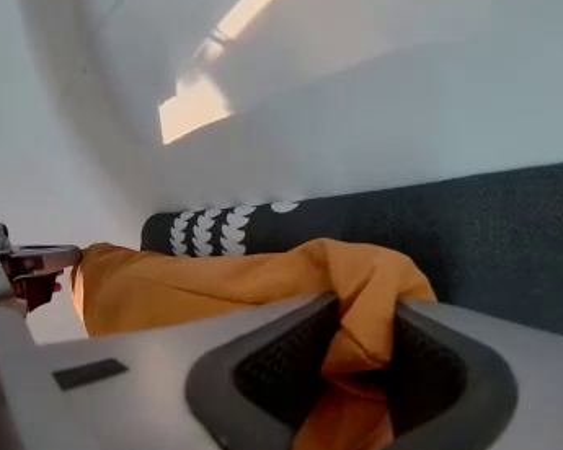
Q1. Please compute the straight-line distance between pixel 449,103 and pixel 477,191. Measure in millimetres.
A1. 86

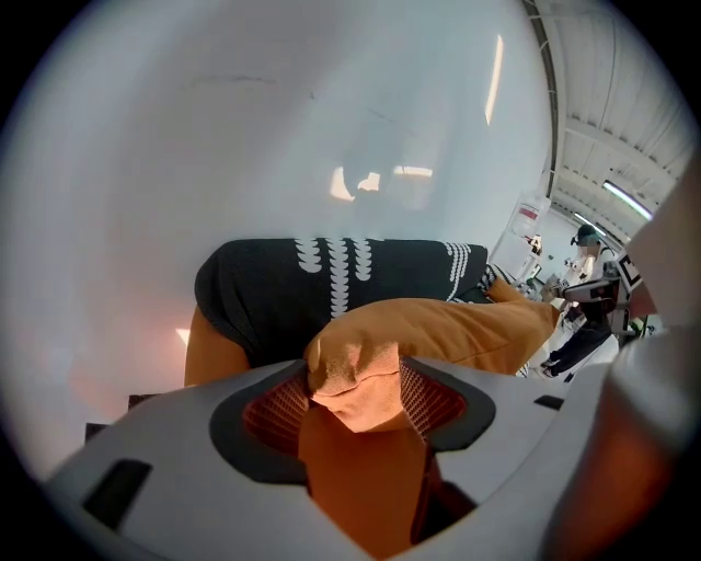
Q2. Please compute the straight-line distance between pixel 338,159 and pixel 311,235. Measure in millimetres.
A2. 168

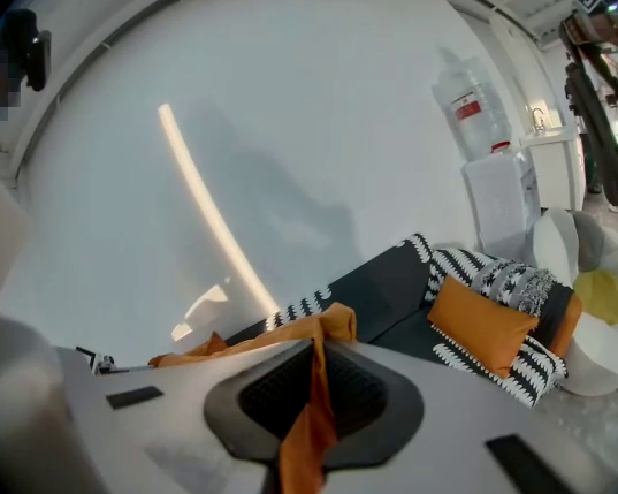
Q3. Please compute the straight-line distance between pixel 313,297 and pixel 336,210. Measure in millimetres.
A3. 372

